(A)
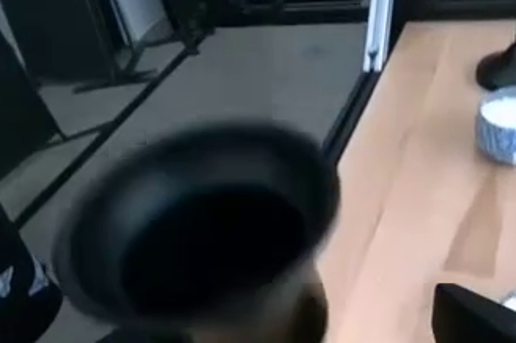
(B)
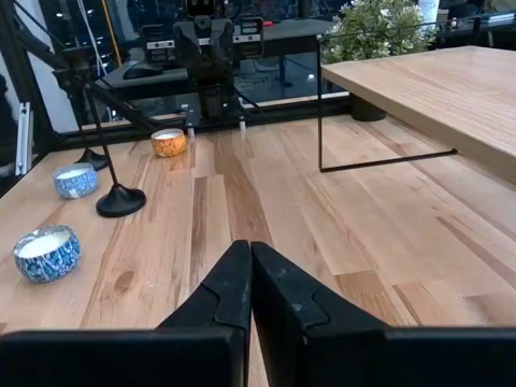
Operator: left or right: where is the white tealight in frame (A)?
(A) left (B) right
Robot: B
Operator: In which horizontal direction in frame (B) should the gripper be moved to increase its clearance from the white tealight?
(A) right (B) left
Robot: A
